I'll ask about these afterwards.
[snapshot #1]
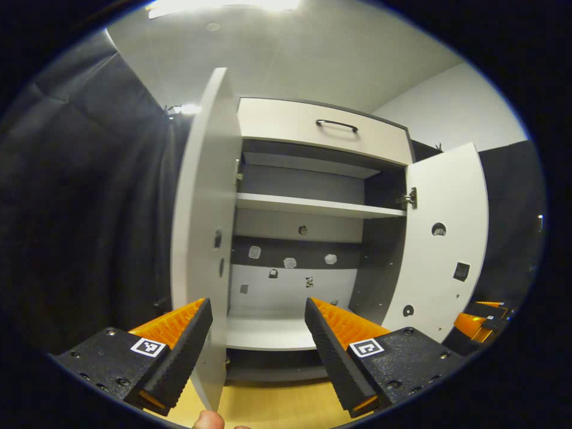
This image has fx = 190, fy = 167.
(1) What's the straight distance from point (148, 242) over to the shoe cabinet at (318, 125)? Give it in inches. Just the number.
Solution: 34.4
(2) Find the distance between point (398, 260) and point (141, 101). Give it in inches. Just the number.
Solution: 42.3
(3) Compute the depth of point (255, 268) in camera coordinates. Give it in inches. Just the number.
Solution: 24.8
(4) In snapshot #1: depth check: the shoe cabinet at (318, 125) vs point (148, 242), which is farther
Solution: point (148, 242)
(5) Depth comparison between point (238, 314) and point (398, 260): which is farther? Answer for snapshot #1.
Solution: point (238, 314)
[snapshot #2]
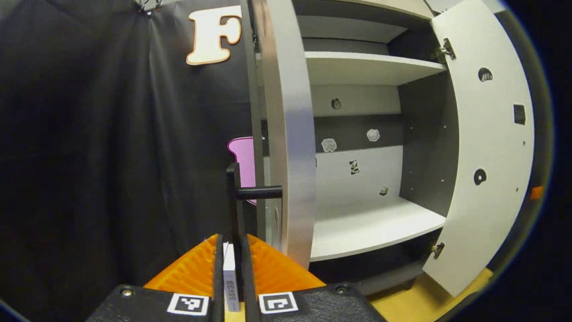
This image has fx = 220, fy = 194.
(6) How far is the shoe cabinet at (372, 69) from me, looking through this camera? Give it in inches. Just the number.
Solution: 16.8
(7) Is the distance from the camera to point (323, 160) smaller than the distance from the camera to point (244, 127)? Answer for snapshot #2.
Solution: Yes.
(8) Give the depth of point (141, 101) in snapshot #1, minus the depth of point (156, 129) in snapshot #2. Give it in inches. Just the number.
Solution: -11.1
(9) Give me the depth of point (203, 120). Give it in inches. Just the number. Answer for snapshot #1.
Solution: 6.1
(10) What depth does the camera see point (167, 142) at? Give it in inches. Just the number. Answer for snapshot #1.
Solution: 31.1
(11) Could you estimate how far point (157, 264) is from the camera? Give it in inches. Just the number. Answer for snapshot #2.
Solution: 26.3
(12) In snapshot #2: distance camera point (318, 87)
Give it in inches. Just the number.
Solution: 23.1
